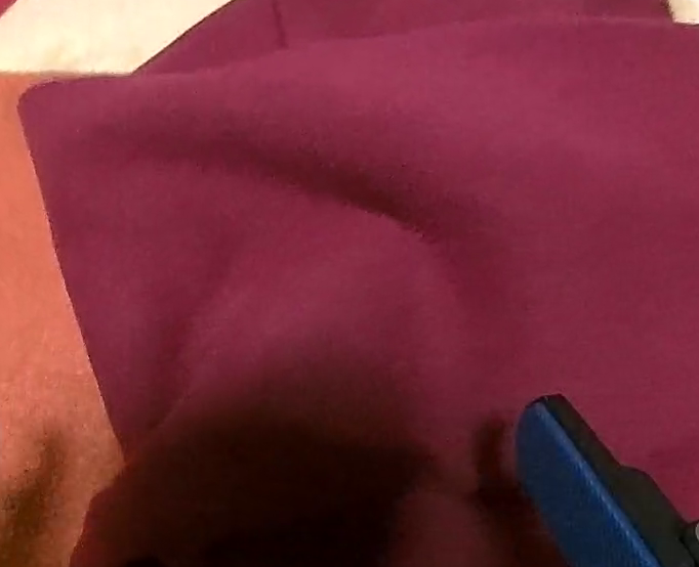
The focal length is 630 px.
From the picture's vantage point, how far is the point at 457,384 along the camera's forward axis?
0.445ft

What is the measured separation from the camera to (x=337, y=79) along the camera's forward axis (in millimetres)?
143

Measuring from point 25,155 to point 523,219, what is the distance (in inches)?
5.65

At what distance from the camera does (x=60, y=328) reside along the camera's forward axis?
15.5 centimetres

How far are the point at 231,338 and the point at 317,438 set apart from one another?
0.030 metres

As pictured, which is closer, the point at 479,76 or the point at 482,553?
the point at 482,553

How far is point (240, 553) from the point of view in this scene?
4.87 inches

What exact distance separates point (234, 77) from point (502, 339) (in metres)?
0.088

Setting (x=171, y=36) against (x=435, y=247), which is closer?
(x=435, y=247)

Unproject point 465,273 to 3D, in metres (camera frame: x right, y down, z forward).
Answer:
(0.026, -0.002, 0.141)

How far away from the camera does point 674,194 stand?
0.478ft

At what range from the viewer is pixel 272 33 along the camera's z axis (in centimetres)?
16.2

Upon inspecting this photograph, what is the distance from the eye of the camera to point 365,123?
5.42 inches

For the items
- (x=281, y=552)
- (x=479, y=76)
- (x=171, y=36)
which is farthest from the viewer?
(x=171, y=36)

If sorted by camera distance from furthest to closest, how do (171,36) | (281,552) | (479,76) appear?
1. (171,36)
2. (479,76)
3. (281,552)

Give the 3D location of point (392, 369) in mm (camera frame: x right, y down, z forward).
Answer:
(9, 18, 132)

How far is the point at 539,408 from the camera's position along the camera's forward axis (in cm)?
10.9

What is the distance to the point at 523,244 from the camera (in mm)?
139

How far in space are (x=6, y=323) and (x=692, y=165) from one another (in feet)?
0.630

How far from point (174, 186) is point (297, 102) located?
35 millimetres

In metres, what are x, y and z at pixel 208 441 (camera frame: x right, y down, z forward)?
(-0.028, 0.033, 0.125)
